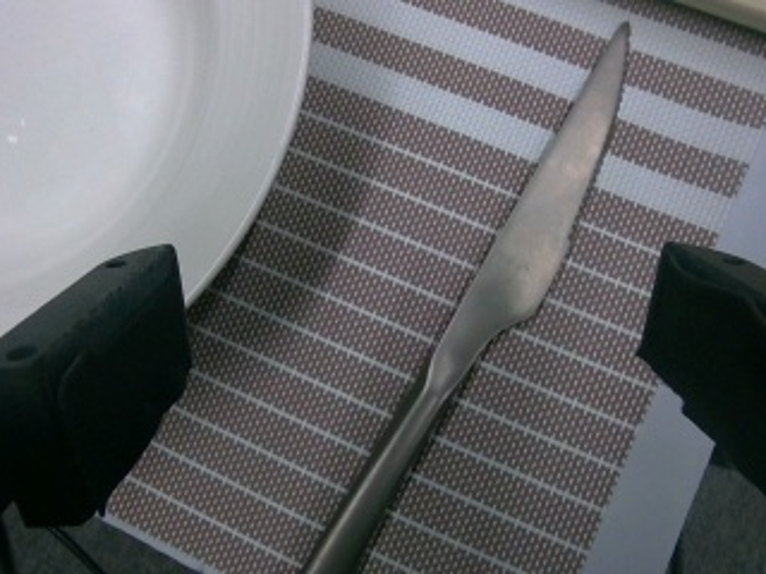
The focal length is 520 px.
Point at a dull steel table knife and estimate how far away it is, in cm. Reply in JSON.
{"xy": [508, 276], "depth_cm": 15.6}
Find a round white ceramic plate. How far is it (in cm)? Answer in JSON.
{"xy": [53, 132], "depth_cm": 17.2}
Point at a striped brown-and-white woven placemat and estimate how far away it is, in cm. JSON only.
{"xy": [353, 359], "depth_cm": 16.2}
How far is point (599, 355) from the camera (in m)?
0.158
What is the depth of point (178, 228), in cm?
14.8
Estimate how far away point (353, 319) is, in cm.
16.3
